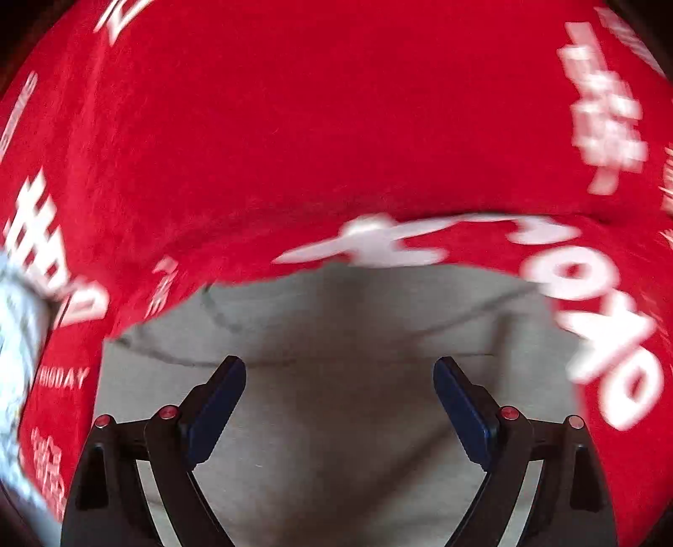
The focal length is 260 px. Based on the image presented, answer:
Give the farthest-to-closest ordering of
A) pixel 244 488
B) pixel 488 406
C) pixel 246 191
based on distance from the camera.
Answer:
pixel 246 191 > pixel 244 488 > pixel 488 406

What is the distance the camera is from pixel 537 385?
12.4 centimetres

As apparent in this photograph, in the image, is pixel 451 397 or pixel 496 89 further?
pixel 496 89

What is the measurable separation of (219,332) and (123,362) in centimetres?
12.8

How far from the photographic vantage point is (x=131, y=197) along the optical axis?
17.0 centimetres

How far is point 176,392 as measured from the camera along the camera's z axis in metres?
0.17

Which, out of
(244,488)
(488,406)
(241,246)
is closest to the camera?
(488,406)

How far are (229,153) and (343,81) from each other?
3.71 inches

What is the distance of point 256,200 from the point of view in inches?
7.38

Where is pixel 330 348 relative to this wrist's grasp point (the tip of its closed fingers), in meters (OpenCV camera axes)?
(-0.005, 0.007, 0.041)

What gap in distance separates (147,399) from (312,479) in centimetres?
15.8

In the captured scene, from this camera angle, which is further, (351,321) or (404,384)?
(351,321)

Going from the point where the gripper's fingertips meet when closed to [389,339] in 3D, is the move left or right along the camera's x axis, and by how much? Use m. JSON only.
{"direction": "right", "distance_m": 0.034}

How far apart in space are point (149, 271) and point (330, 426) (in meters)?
0.29

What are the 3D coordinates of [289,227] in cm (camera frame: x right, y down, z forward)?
(-4.5, -5.5, 23.0)

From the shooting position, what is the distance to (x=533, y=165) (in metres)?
0.16

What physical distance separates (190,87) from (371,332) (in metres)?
0.23

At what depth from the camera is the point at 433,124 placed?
0.15 metres

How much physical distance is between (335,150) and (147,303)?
0.28 metres

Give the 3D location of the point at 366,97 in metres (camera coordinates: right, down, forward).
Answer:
(0.018, -0.125, 0.138)

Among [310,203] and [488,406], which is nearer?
[488,406]

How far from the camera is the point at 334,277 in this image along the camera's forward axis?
0.669 feet

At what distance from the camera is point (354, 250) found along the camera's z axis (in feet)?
0.78

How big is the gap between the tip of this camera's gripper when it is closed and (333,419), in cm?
4.7

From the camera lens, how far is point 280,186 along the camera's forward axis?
17.9cm

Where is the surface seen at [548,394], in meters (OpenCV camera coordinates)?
(0.137, 0.070, 0.118)

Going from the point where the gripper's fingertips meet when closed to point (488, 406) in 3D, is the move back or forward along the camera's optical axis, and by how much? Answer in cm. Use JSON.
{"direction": "back", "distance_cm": 5.8}
